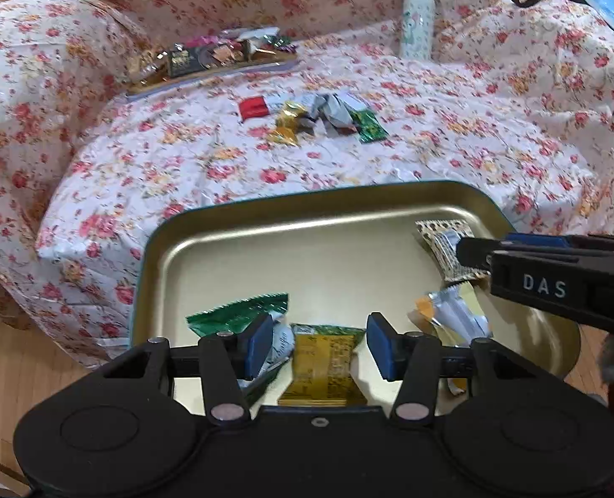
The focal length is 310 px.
how far pixel column 274, row 225 from pixel column 84, row 257
In centimetres, please.
Answer:
19.9 centimetres
how far pixel column 539, row 157 from pixel column 538, row 163
In centimetres, please.
Answer:
1.4 centimetres
how far pixel column 55, row 316 from pixel column 462, row 66
In centimetres, please.
Answer:
81.5 centimetres
What is the range offset of pixel column 539, row 157 behind pixel column 84, row 257 (centimetres)?
Answer:
6.0 centimetres
How far back from the lens is pixel column 274, row 225 (centimetres)?
Answer:
27.2 centimetres
I wonder if pixel column 462, row 66 is further away from the camera than pixel column 94, row 312. True or false?
Answer:
True
